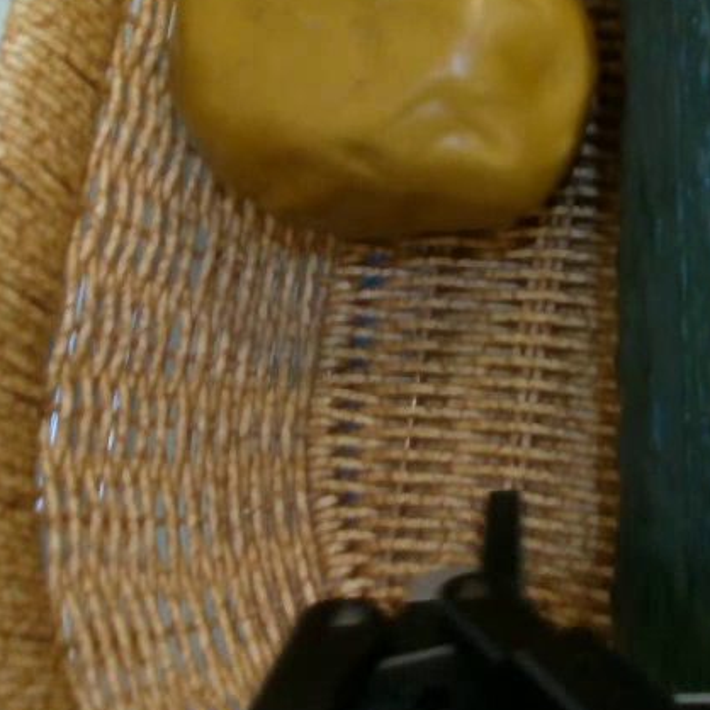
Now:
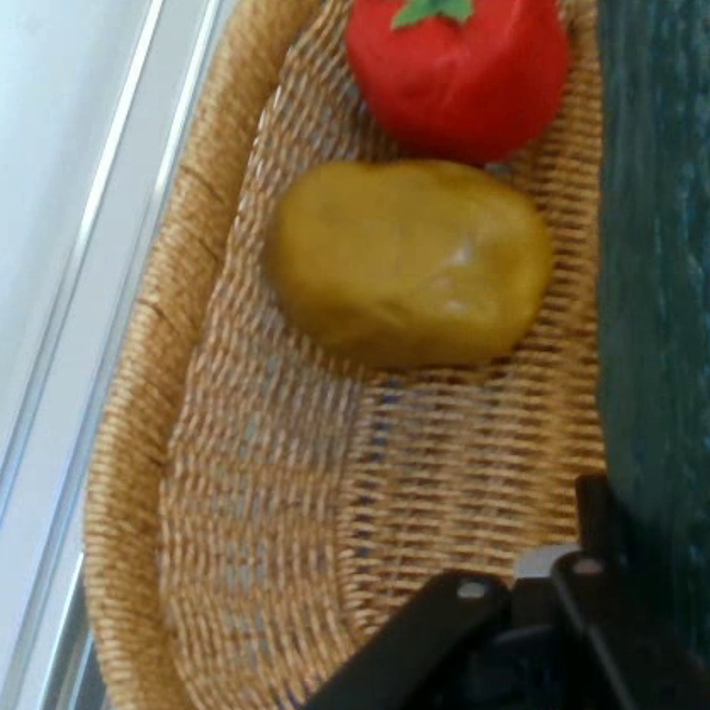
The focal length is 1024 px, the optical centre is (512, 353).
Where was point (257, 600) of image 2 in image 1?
[205, 574]
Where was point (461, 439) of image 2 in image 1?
[475, 336]
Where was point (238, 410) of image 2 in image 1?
[155, 309]
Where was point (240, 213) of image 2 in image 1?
[131, 17]
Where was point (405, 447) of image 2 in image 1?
[398, 350]
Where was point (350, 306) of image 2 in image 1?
[297, 151]
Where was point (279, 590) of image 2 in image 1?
[236, 556]
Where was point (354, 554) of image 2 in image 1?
[336, 502]
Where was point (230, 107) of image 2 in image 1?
out of view
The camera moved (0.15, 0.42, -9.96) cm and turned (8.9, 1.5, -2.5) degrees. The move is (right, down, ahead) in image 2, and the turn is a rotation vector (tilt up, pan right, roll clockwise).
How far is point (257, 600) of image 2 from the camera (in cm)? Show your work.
Match in image 1: (205, 574)
Lens distortion: small
With the camera's turn undone = (205, 574) rotated by (-8.9, -1.5, 2.5) degrees = (147, 735)
Disparity in y = 735 - 600 = 135 px
Pixels from centre = 735 - 353 = 382 px
Depth = (focal length × move down - pixels from centre × move ahead) / disparity = (1024 × 0.42 - 382 × (-9.96)) / 135 = (430.08 - (-3804.72)) / 135 = 4234.8 / 135 = 31.4 cm
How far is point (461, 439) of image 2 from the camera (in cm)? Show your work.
Match in image 1: (475, 336)
Lens distortion: small
With the camera's turn undone = (475, 336) rotated by (-8.9, -1.5, 2.5) degrees = (445, 494)
Disparity in y = 494 - 439 = 55 px
Pixels from centre = 494 - 353 = 141 px
Depth = (focal length × move down - pixels from centre × move ahead) / disparity = (1024 × 0.42 - 141 × (-9.96)) / 55 = (430.08 - (-1404.36)) / 55 = 1834.44 / 55 = 33.4 cm
